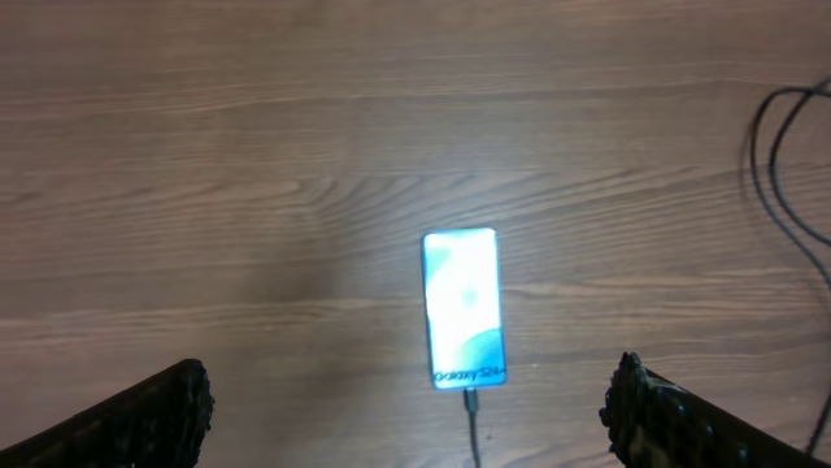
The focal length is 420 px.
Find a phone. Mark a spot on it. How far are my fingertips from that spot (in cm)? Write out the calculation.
Where the fingertips would meet: pixel (412, 384), depth: about 9.5 cm
Phone: pixel (460, 251), depth: about 43.5 cm
Ahead = object depth - fingertip depth = 43.5 - 9.5 = 34.0 cm
Right of the fingertips: about 4.6 cm
Down from the fingertips: about -1.7 cm
Total distance = sqrt(ahead^2 + right^2 + down^2) = sqrt(34.0^2 + 4.6^2 + (-1.7)^2) = 34.4 cm
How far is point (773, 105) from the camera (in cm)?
49.1
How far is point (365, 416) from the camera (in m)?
0.418
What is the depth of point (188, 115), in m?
0.440
